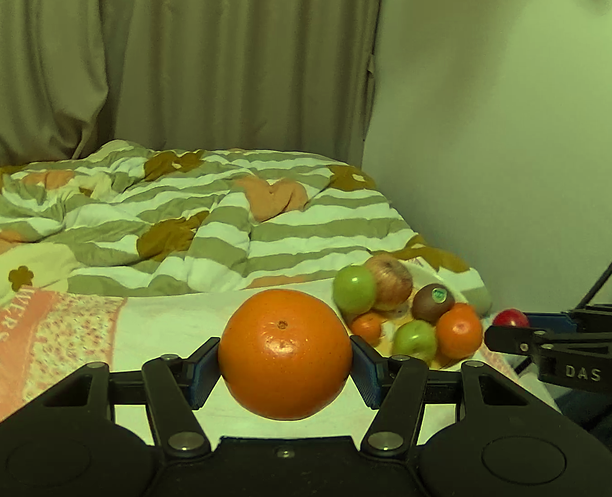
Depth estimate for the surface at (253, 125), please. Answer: 1.42 m
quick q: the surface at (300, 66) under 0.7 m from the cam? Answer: No
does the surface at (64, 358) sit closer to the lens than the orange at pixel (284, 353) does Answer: No
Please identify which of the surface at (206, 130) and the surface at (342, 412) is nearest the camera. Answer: The surface at (342, 412)
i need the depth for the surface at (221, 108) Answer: 1.32 m
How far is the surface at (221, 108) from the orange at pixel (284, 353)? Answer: 1.40 m
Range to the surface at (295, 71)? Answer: 1.32 m
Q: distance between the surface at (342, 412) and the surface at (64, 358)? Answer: 0.31 m
